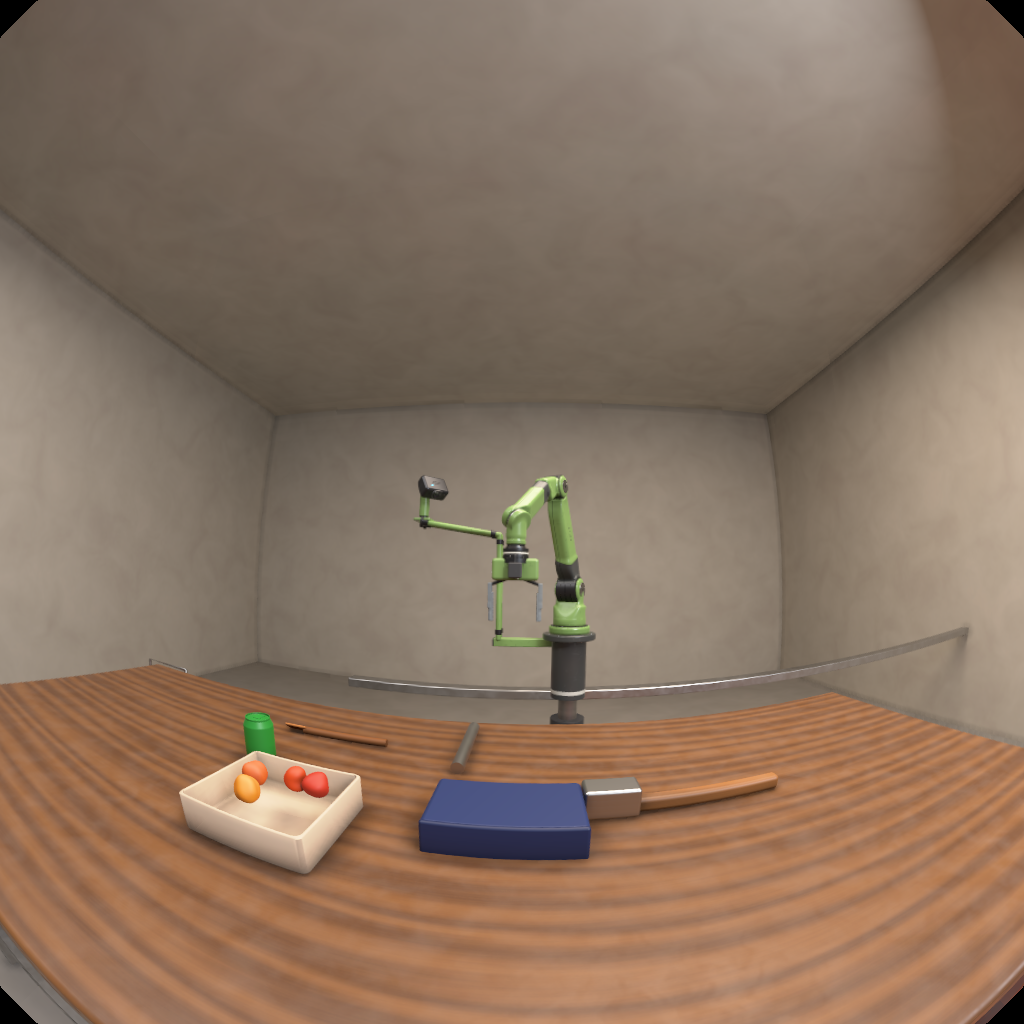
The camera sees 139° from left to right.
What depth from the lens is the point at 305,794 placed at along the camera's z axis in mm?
501

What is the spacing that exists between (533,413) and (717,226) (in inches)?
111.95

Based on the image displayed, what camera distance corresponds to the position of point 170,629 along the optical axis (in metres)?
2.789

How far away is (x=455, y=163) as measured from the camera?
4.986ft

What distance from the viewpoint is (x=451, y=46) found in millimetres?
876

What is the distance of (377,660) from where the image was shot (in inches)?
160.19

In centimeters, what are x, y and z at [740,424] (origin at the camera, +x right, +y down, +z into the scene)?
(263.8, -101.0, 429.8)

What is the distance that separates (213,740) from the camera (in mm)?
619

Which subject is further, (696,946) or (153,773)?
(153,773)

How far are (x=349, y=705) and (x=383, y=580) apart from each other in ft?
4.745

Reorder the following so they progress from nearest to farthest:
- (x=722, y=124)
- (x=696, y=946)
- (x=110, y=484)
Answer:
(x=696, y=946) → (x=722, y=124) → (x=110, y=484)

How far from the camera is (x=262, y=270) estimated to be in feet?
6.931

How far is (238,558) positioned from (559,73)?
15.965 feet

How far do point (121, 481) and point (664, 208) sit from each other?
13.648ft

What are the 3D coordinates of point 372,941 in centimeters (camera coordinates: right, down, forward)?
(-13.3, 41.1, 23.5)

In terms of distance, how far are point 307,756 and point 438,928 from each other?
51.0 cm

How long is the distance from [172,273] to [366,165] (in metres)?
1.677

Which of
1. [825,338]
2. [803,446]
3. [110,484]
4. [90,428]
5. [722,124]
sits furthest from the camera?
[803,446]

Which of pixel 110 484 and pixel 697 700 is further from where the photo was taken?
pixel 697 700

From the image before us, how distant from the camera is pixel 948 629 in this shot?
1.627m

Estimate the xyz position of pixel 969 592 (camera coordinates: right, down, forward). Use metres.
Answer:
(2.894, 0.509, 1.481)

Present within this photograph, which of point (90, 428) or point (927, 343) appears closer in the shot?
point (927, 343)

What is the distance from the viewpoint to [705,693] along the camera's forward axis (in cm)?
342.3
